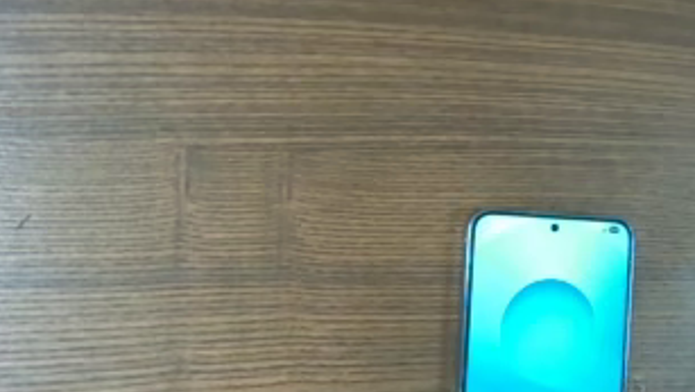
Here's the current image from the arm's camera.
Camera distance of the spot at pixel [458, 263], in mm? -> Approximately 288 mm.
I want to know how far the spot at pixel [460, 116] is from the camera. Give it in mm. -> Maybe 291 mm.
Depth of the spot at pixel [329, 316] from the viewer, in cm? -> Roughly 28.1 cm from the viewpoint.
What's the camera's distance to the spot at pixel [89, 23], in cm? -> Looks like 27.5 cm.
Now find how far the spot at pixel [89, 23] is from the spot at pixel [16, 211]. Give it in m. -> I get 0.070 m.
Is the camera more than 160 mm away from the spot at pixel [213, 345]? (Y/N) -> Y
